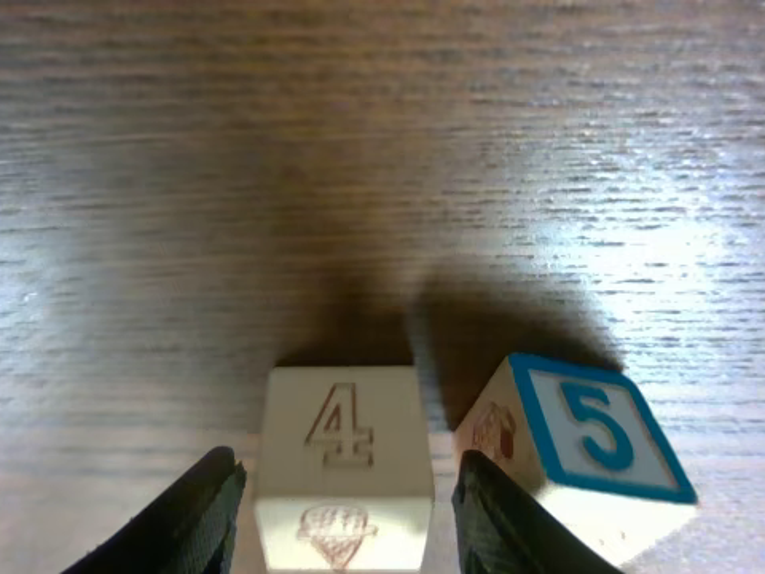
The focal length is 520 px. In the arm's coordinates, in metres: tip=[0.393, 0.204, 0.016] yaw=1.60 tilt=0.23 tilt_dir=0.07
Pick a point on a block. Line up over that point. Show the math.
Block: at (343, 503)
Where the gripper would land: (343, 475)
Error right in the image ≈ -0.001 m
Error up in the image ≈ 0.007 m (measured in the arm's xy plane; from this camera angle, the point appears below the landing spot)
Image right, in the arm's axes = (cos(yaw), sin(yaw)) = (cos(1.60), sin(1.60)) = (-0.029, 1.000)
Image up, in the arm's axes = (-sin(yaw), cos(yaw)) = (-1.000, -0.029)
Move = error right × image right + error up × image up = -0.001 × (-0.029, 1.000) + 0.007 × (-1.000, -0.029) = (-0.007, -0.001) m
Target = tip + move = (0.393, 0.204) + (-0.007, -0.001) = (0.386, 0.203) m
Distance to move = √((-0.007)² + (-0.001)²) = 0.007 m
Lined up before moving (within 0.02 m)? 0.007 < 0.02, so yes
